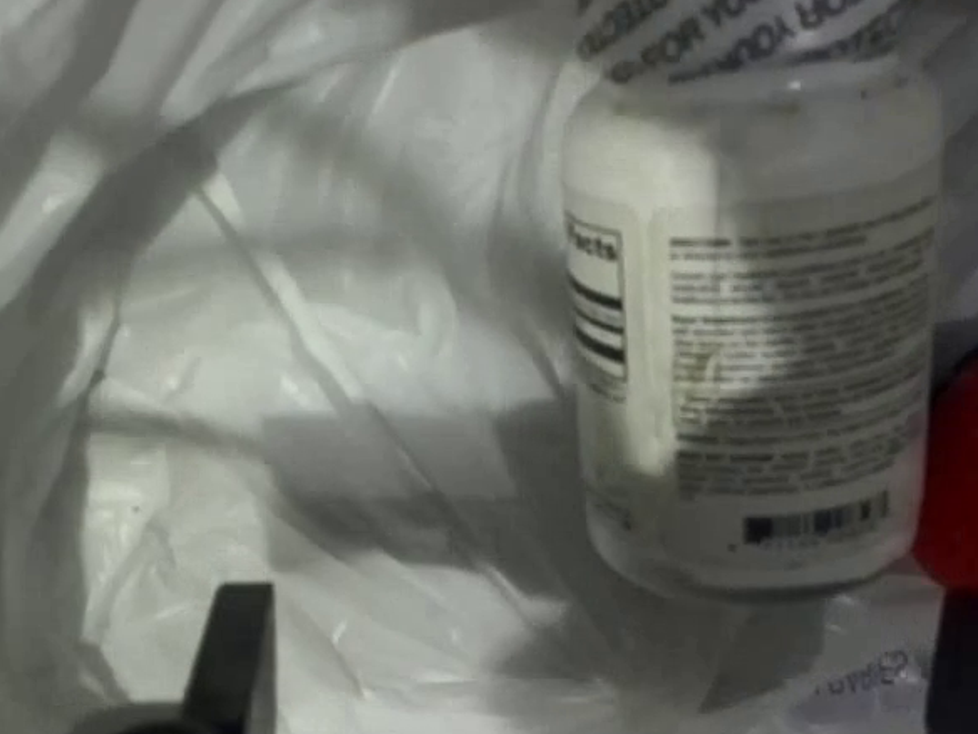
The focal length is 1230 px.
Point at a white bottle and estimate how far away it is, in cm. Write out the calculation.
Location: (754, 160)
Opposite edges: (570, 271), (933, 249)
Apparent size = √((933 − 570)² + (271 − 249)²) = 364 px
Actual size ≈ 4.1 cm
Depth = focal length × actual size / apparent size = 1230 × 4.1 / 364 = 13.9 cm
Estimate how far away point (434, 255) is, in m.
0.179
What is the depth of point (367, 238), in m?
0.179
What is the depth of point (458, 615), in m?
0.201
